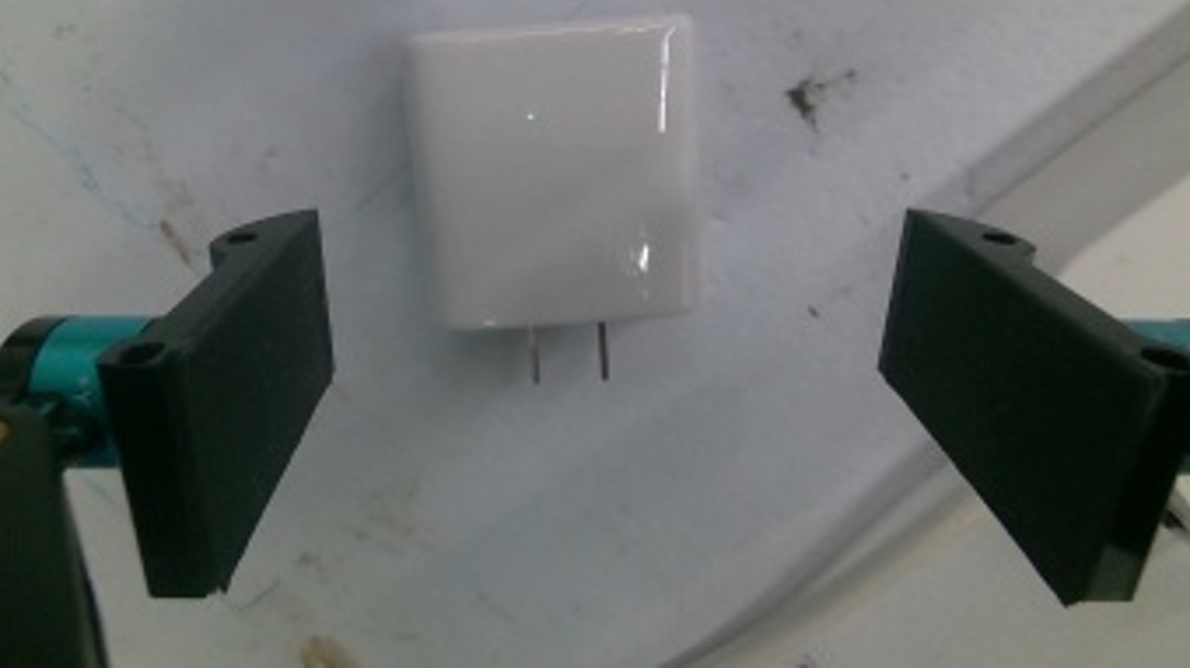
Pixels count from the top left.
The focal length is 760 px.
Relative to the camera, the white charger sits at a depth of 11 centimetres.
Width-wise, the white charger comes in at 4 centimetres.
